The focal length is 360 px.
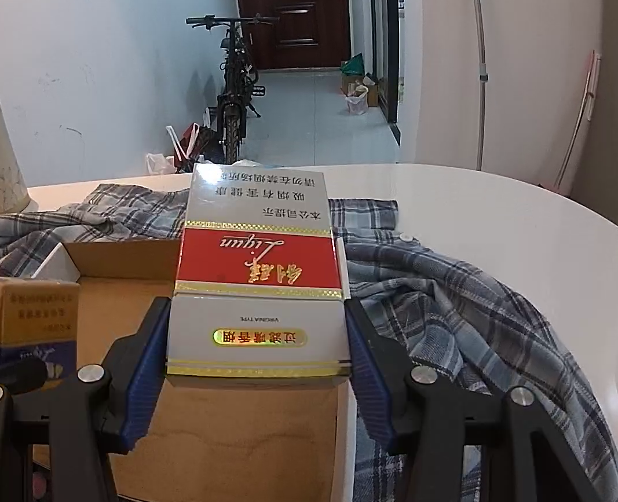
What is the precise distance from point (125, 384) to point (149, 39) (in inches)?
74.76

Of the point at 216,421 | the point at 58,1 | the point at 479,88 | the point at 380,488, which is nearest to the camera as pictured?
the point at 380,488

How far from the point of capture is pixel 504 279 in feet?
0.911

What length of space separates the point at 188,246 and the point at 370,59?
3168 mm

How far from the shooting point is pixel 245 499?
0.492 feet

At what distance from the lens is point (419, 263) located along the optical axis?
0.838 feet

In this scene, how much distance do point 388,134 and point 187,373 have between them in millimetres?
2387

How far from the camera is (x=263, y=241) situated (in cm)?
12.3

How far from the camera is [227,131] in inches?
66.62

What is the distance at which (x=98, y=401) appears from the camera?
6.6 centimetres

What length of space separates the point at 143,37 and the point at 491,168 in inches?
69.43

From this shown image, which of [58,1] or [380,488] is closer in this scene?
[380,488]

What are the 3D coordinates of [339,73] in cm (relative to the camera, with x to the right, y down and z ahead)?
(37.4, -187.4, 347.8)

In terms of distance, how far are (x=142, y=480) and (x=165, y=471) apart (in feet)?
0.049

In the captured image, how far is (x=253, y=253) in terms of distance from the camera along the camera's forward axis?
0.119 meters

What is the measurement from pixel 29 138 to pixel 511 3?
5.820 ft

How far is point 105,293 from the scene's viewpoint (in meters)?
0.262

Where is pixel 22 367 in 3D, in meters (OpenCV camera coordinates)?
(-0.141, 0.065, 0.131)

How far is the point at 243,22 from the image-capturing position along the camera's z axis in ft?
5.386

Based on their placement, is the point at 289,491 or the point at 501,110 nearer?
the point at 289,491

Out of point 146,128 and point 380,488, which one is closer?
point 380,488

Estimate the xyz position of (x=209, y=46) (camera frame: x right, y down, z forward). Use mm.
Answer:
(-739, -1605, 2387)

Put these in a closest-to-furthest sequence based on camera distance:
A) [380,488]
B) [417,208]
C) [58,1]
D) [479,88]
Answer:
[380,488], [417,208], [58,1], [479,88]
